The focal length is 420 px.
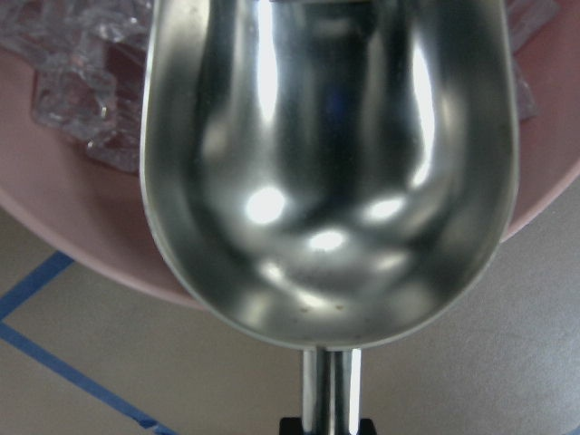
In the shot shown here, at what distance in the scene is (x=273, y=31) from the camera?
4.10 inches

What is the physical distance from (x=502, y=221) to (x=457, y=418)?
10.97 inches

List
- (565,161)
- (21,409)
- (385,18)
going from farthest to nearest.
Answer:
(21,409) → (565,161) → (385,18)

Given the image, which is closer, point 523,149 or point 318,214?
point 318,214

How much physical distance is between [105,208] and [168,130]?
1.73 inches

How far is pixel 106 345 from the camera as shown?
0.824ft

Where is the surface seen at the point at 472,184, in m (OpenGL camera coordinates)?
(0.048, 0.008, -0.111)

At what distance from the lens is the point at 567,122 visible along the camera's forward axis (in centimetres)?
13.1

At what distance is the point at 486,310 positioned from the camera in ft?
0.931

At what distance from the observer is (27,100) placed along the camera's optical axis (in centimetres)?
12.6

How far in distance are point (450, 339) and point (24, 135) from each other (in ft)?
0.905

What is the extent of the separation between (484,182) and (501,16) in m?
0.044

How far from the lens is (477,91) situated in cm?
10.9

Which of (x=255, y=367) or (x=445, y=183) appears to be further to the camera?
(x=255, y=367)

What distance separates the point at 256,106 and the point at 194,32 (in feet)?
0.078

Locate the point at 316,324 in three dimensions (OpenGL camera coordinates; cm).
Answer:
(0.7, -2.8, -10.7)

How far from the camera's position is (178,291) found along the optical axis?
0.126 meters

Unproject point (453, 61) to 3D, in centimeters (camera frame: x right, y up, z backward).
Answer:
(4.2, 4.0, -10.8)

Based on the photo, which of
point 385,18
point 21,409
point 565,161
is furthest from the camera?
point 21,409

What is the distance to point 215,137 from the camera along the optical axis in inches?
4.28

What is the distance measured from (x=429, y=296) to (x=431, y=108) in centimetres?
4.9

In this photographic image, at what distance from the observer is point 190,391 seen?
0.910 ft
